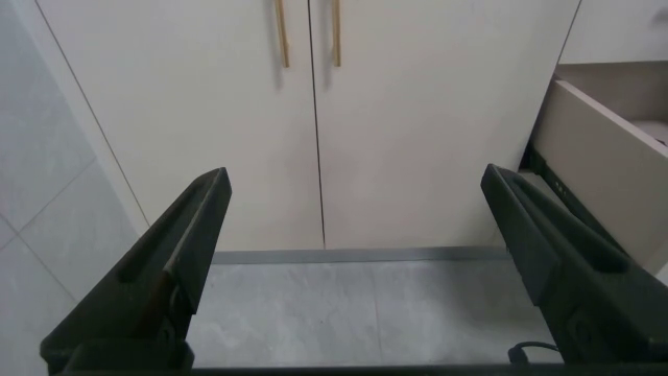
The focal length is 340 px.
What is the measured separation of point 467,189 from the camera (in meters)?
0.73

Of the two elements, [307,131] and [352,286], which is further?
[352,286]

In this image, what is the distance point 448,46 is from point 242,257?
72.6 cm

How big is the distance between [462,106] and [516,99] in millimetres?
95

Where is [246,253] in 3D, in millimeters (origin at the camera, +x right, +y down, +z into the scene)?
(-238, 172, 923)

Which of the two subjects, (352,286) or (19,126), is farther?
(352,286)

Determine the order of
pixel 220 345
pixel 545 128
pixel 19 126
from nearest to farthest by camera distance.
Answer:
pixel 19 126
pixel 545 128
pixel 220 345

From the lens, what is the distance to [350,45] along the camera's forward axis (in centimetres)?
53.5

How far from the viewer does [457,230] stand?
2.691 ft

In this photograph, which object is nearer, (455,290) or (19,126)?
(19,126)

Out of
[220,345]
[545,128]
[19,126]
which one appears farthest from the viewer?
[220,345]

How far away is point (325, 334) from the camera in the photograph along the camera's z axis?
797 millimetres

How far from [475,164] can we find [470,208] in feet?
0.42

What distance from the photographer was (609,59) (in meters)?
0.56

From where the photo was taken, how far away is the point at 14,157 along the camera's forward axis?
1.564 feet

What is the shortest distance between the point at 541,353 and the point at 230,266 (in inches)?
31.37

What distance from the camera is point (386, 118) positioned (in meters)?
0.62

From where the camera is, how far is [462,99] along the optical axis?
0.60 metres

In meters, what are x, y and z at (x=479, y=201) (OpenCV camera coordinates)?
(0.328, 0.023, 0.751)

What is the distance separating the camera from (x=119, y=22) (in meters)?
0.50

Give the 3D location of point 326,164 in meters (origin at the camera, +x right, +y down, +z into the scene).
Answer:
(-0.015, -0.053, 0.684)

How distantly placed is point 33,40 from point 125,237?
40.6 centimetres

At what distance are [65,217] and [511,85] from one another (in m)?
0.81
